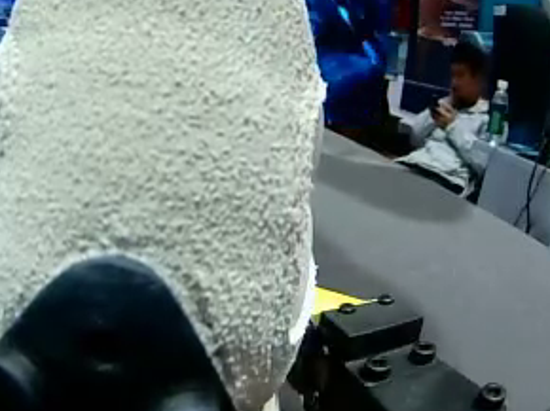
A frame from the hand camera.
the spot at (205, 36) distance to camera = 2 in
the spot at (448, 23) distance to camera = 166 in
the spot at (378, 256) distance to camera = 9 in
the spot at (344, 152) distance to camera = 19 in
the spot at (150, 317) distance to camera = 2 in
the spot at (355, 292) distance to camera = 8 in
